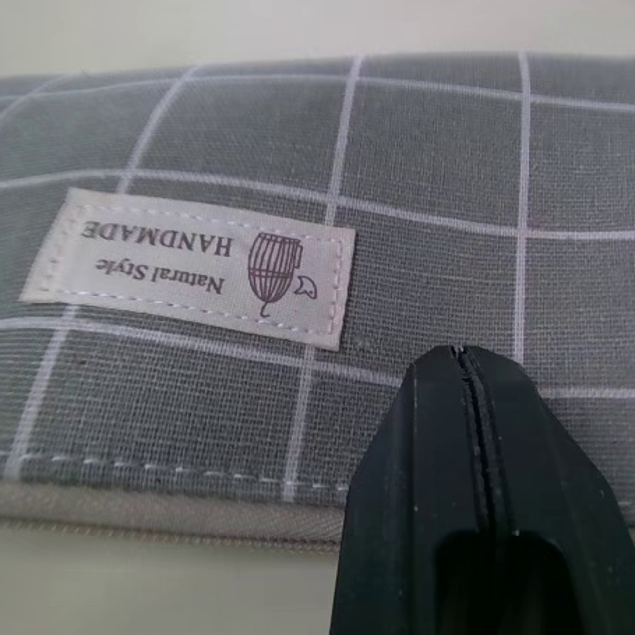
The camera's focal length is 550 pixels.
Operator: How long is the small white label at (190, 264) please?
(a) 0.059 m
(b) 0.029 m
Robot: (a) 0.059 m
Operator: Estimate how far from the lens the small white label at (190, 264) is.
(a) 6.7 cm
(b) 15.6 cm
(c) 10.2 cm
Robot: (c) 10.2 cm
